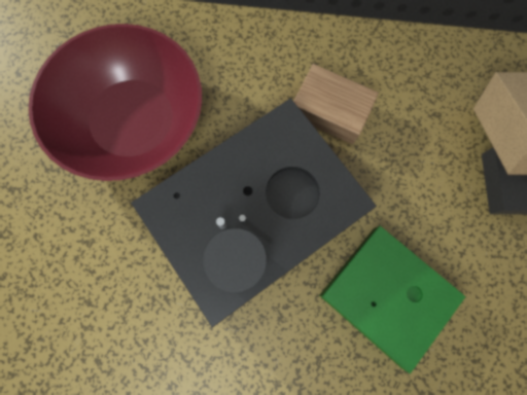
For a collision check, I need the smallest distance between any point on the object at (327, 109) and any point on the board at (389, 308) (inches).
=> about 3.0 in
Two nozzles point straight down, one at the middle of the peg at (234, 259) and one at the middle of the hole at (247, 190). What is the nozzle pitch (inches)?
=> about 2.1 in
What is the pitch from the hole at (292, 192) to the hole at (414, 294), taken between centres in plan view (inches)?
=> about 4.7 in
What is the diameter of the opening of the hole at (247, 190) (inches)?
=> about 0.3 in
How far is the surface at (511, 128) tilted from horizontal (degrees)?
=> about 90°
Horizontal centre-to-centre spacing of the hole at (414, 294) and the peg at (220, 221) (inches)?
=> about 6.1 in
